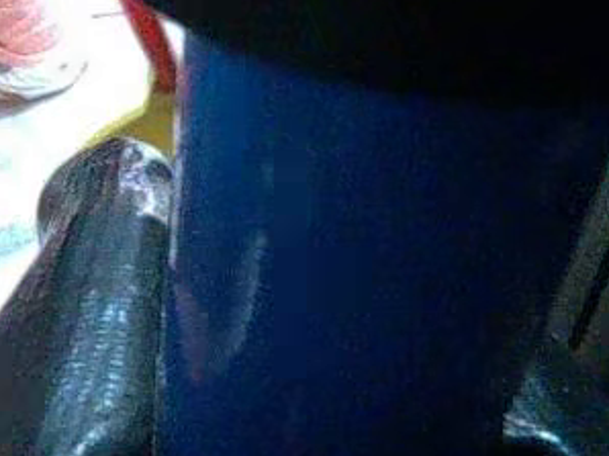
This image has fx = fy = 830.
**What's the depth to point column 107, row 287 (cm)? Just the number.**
7

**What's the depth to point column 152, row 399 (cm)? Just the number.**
6

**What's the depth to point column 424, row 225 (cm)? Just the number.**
5

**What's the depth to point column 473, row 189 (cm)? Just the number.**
5

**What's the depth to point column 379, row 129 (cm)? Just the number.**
5

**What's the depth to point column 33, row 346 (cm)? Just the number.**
6

